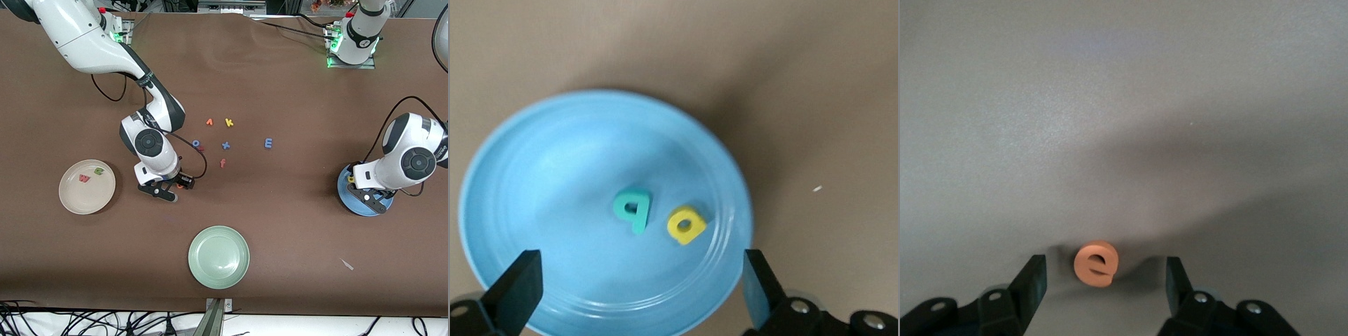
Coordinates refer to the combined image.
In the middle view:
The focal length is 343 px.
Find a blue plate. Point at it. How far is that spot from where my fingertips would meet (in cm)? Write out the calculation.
Where the fingertips would meet: at (644, 257), depth ≈ 16.4 cm
Blue plate: at (514, 178), depth ≈ 23.8 cm
Ahead = object depth - fingertip depth = 23.8 - 16.4 = 7.4 cm
Right of the fingertips ≈ -9.6 cm
Down from the fingertips ≈ -2.7 cm
Distance = sqrt(ahead^2 + right^2 + down^2) = sqrt(7.4^2 + (-9.6)^2 + (-2.7)^2) = 12.4 cm
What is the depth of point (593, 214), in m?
0.248
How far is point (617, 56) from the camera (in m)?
0.225
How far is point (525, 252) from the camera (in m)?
0.144
